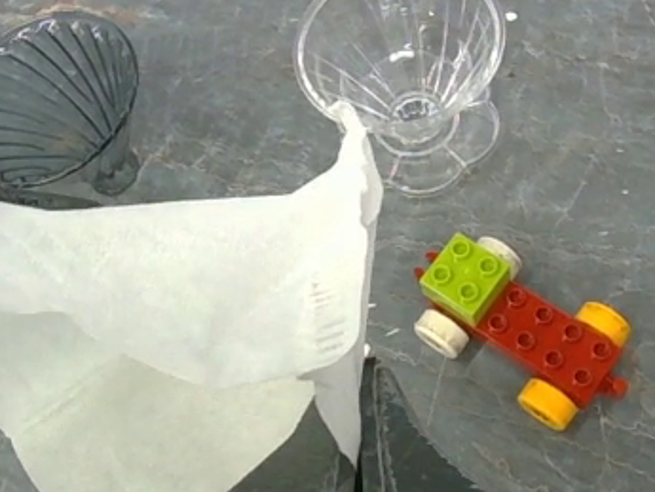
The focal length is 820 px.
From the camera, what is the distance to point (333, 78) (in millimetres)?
441

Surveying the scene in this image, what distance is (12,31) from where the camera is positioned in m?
0.476

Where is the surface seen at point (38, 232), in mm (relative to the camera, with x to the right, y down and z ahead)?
(-45, -2, 131)

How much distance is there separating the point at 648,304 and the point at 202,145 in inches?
10.96

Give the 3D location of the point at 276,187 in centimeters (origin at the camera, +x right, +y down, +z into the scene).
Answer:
(-2.9, -3.4, 49.1)

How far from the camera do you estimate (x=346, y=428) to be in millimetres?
110

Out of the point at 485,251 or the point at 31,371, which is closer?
the point at 31,371

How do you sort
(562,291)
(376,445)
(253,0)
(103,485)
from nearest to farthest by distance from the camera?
(376,445)
(103,485)
(562,291)
(253,0)

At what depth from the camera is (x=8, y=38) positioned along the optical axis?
476mm

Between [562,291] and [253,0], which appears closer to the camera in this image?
[562,291]

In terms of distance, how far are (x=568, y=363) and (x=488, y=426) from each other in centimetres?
5.4

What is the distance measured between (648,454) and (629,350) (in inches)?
2.08

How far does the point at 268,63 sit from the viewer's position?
1.737 feet

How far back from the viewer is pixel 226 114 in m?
0.521

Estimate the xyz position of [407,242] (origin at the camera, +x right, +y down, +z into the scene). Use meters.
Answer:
(0.045, -0.002, 0.458)

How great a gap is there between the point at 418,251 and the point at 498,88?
0.112 metres

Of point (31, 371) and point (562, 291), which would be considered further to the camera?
point (562, 291)

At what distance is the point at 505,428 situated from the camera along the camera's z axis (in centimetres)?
40.4

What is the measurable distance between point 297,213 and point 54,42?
396 mm

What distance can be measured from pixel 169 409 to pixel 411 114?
345 mm

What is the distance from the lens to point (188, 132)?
52.2 centimetres

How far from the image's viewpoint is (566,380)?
37.9 centimetres

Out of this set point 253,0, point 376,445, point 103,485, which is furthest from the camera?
point 253,0
